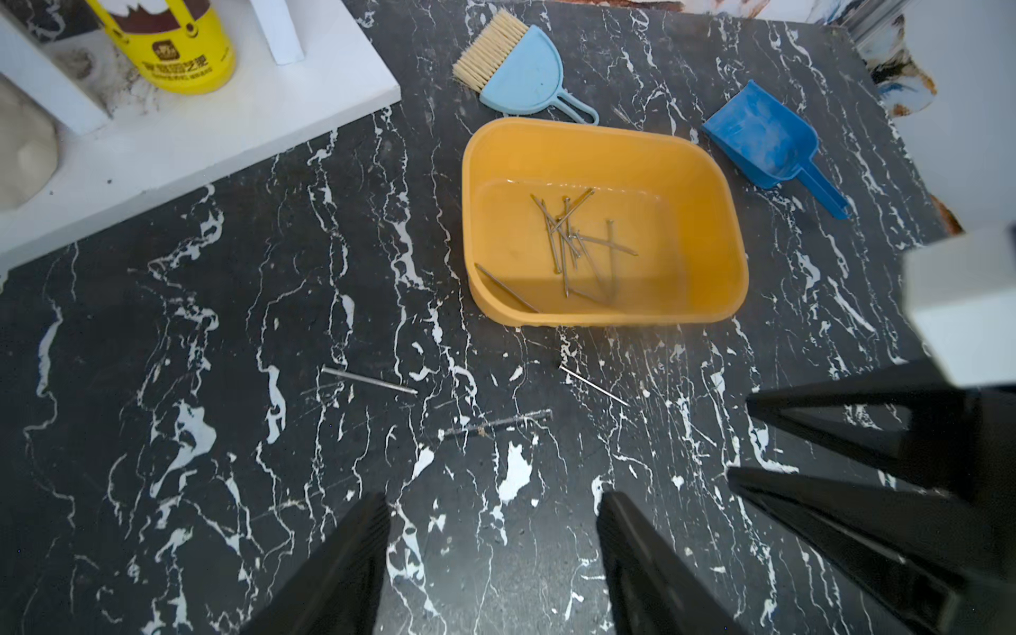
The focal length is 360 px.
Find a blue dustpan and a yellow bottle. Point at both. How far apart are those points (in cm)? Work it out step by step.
Blue dustpan: pixel (763, 138), depth ~ 44.0 cm
Yellow bottle: pixel (164, 43), depth ~ 25.0 cm
Gap in the image plane ~ 56.7 cm
Depth gap = 44.0 - 25.0 = 19.0 cm
Straight-line distance = sqrt(gap in the image plane**2 + depth gap**2) = sqrt(56.7**2 + 19.0**2) = 59.8 cm
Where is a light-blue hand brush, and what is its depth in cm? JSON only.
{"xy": [517, 71], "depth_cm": 38.0}
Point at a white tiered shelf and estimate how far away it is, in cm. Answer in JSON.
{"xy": [219, 126], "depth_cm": 28.7}
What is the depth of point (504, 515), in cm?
27.5
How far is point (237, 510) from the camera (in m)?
0.241
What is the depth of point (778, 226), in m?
0.411
